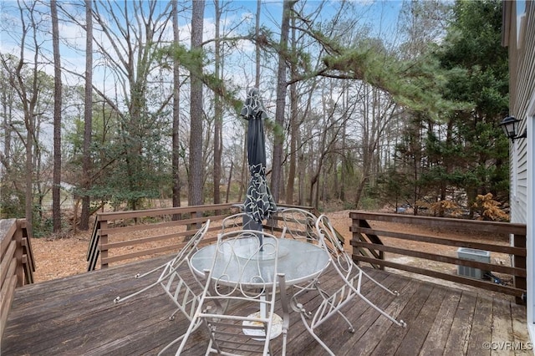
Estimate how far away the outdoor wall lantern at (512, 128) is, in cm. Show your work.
Endpoints: (506, 116), (520, 139)
True size ≈ 29.8 cm
Size in the image = √((520 - 506)² + (139 - 116)²) = 27 px
Focal length ≈ 270 px
Depth = focal length · true size / size in the image = 270 · 29.8 / 27 = 298.0 cm
